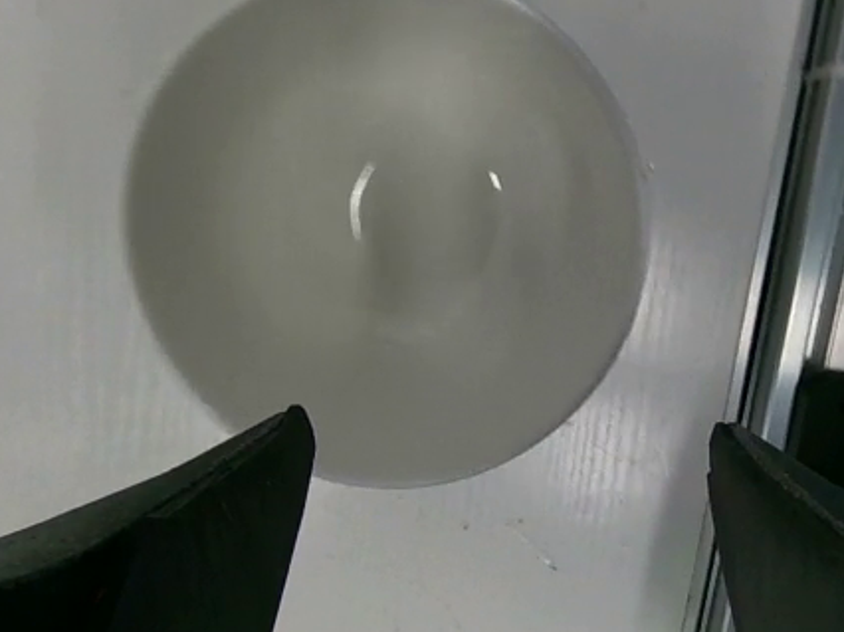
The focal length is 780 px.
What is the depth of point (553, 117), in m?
0.202
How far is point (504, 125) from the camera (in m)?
0.215
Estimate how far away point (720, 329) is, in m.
0.277
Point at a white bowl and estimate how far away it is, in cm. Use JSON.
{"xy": [387, 232], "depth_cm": 23.1}
